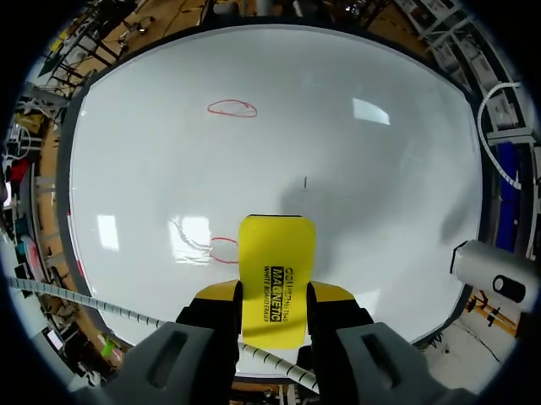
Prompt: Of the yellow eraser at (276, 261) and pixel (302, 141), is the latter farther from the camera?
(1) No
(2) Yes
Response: 2

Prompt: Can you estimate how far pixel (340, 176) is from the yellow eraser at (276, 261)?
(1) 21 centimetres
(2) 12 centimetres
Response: 2

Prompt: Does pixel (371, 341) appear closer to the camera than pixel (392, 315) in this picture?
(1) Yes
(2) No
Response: 1

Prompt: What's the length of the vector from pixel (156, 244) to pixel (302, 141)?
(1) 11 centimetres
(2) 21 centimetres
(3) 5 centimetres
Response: 2

